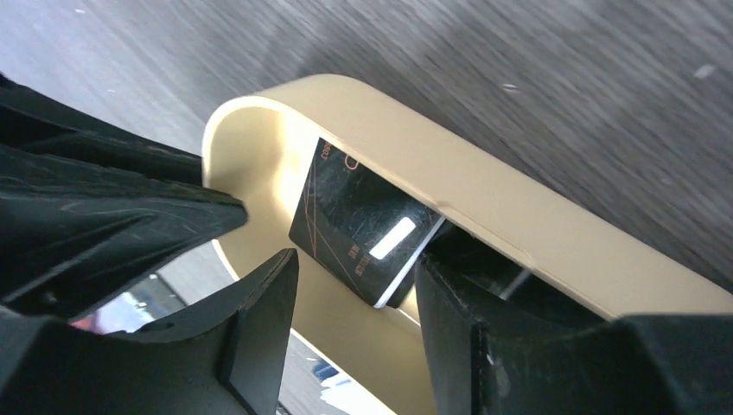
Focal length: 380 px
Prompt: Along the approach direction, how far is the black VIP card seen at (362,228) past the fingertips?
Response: 0.3 inches or so.

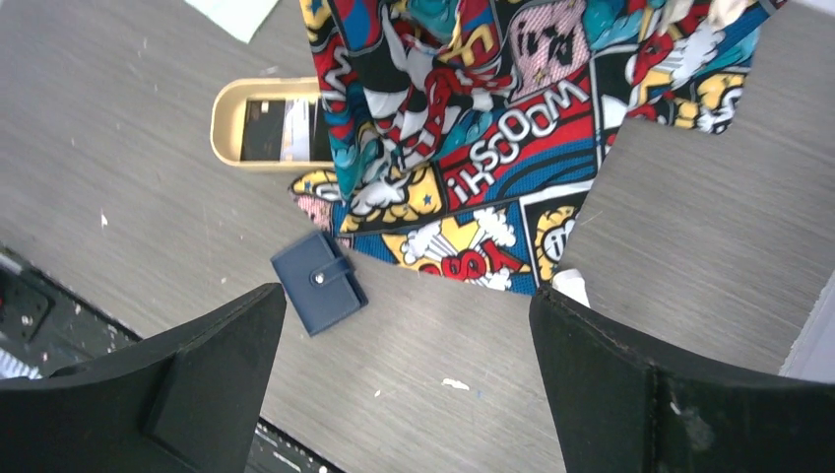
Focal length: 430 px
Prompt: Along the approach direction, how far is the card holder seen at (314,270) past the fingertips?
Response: 8.2 inches or so.

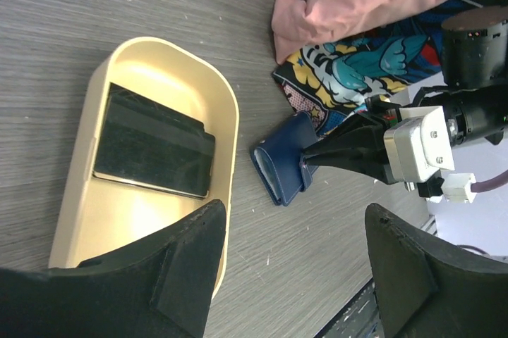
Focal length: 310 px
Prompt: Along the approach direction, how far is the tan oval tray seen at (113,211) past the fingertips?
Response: 1.2 inches or so.

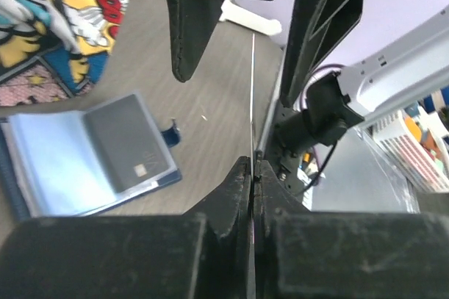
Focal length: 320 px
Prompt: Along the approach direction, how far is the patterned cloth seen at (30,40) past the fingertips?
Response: 6.5 inches or so.

